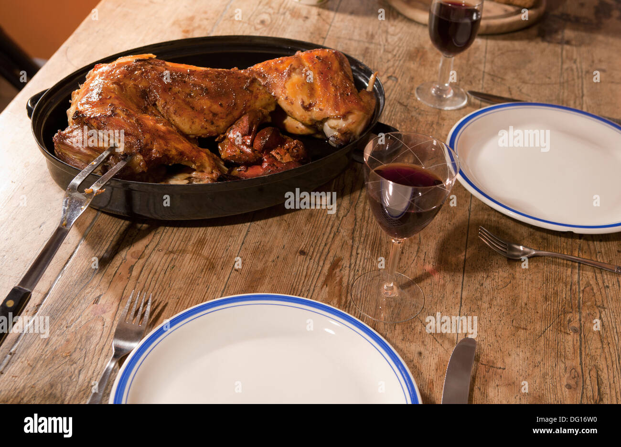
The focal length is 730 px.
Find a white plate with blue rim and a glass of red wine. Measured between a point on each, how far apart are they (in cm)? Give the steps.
White plate with blue rim: at (264, 356), depth ≈ 60.2 cm
Glass of red wine: at (401, 214), depth ≈ 60.5 cm
Gap across the image ≈ 16.3 cm
Depth gap = 60.5 - 60.2 = 0.3 cm
Straight-line distance = √(gap across the image² + depth gap²) = √(16.3² + 0.3²) = 16.3 cm
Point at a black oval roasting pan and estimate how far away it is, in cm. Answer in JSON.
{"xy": [213, 192], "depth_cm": 68.9}
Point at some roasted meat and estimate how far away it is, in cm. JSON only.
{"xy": [210, 109], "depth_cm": 76.1}
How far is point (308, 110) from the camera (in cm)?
79.0
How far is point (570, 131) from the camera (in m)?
0.874
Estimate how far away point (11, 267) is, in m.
0.678
